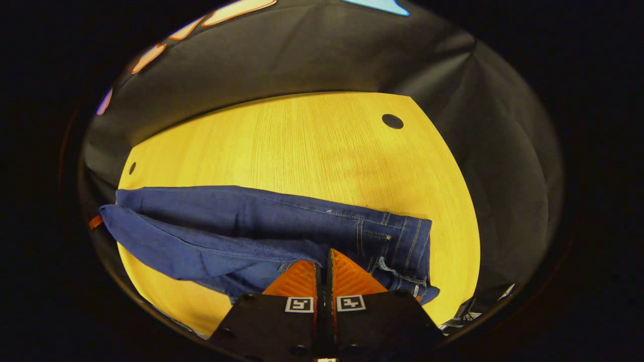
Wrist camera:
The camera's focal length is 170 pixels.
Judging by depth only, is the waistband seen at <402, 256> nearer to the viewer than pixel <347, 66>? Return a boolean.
True
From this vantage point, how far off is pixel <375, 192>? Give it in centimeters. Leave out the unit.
23.7
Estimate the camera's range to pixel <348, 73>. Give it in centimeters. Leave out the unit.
28.8
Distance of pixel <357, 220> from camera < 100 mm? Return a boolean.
False
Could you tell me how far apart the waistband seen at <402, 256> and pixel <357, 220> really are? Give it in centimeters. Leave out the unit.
9.0
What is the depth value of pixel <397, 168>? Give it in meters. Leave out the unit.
0.259
